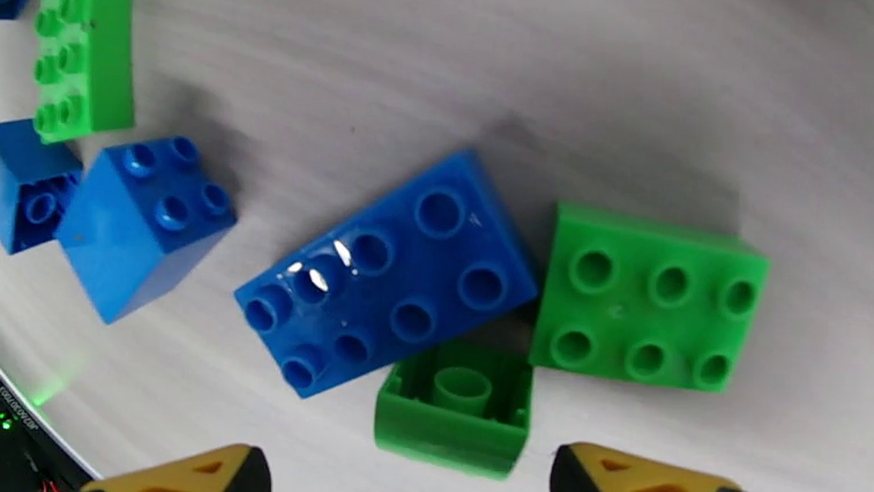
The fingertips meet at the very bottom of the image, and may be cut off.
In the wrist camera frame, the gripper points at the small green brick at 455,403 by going up.
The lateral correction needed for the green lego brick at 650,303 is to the right.
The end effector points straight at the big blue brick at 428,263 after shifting zero centimetres to the left and four centimetres up.
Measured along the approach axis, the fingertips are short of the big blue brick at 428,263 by two centimetres.
